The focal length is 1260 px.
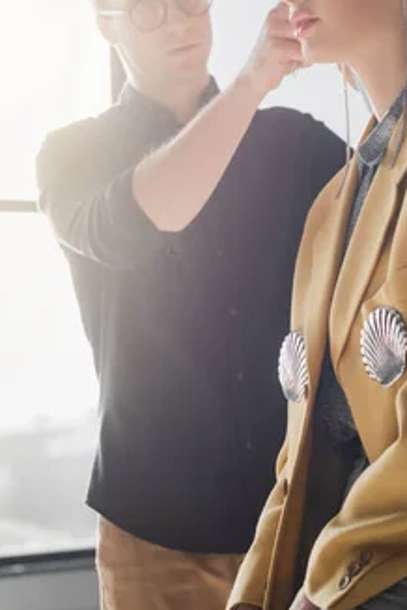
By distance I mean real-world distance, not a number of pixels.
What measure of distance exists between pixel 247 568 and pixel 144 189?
47 cm

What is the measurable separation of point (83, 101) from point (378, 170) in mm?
1471

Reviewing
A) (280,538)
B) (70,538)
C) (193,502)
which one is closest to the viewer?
(280,538)

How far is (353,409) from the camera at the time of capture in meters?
1.07

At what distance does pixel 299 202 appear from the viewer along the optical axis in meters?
1.51

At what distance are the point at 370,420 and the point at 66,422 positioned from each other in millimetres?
1466

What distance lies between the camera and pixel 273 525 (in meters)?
1.17

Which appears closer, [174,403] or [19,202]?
[174,403]

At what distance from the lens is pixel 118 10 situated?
157 cm

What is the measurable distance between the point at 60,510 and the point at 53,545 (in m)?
0.07

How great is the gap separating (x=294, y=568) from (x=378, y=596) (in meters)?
0.19

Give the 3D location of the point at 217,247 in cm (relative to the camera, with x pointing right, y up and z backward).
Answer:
(2, 7, -154)

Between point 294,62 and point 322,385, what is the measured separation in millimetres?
339

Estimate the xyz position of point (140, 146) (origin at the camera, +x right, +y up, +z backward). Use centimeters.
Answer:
(-8, 20, -160)

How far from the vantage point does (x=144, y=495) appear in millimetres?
1481

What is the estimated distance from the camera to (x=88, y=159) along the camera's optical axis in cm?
161

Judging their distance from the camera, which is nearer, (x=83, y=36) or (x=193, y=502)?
(x=193, y=502)

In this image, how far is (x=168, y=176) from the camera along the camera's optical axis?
4.62 feet

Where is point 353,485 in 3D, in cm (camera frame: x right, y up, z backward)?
(12, -15, -102)

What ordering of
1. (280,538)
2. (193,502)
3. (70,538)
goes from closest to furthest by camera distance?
(280,538) < (193,502) < (70,538)

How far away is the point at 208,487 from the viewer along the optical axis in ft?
4.83

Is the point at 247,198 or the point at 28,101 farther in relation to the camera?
the point at 28,101

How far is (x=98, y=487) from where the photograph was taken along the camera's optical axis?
152cm
